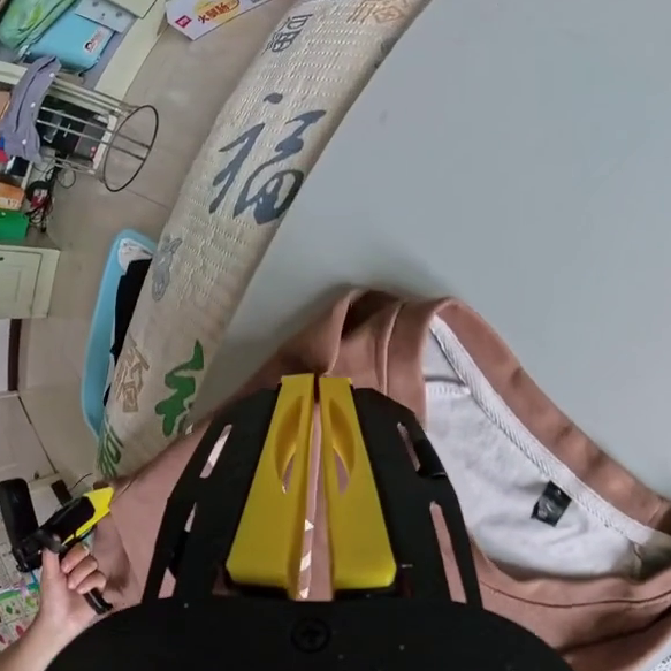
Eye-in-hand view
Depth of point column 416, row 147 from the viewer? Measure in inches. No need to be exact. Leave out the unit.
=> 7
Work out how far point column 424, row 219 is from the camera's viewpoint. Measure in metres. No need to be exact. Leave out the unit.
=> 0.18
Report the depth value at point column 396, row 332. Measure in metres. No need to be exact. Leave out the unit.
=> 0.17
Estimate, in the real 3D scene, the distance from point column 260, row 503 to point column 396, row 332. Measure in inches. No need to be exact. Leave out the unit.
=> 5
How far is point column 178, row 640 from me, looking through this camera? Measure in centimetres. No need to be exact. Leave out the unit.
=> 3
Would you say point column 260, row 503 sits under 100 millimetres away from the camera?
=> yes
